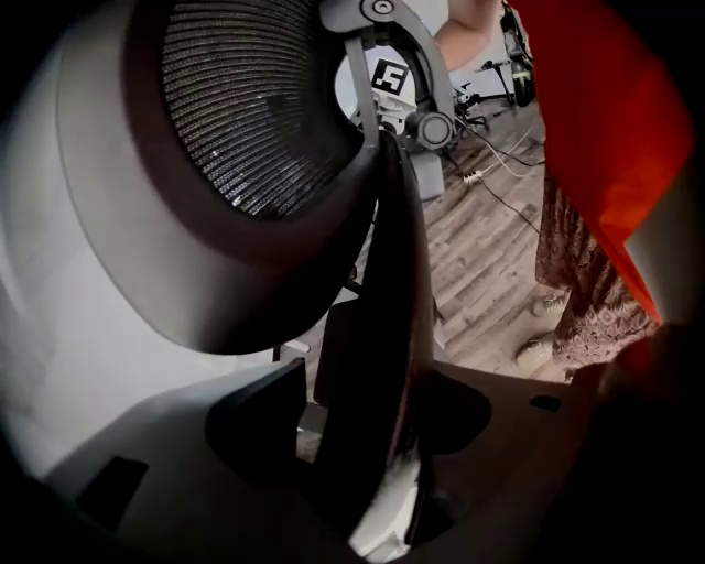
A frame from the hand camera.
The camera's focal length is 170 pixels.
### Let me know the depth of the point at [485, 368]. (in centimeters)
63.8 centimeters

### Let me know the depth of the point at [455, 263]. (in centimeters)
105.2 centimeters

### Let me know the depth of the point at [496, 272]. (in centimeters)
83.0 centimeters

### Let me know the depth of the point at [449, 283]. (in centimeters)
100.9 centimeters

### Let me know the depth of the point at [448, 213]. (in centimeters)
131.9 centimeters

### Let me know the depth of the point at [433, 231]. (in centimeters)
133.5 centimeters

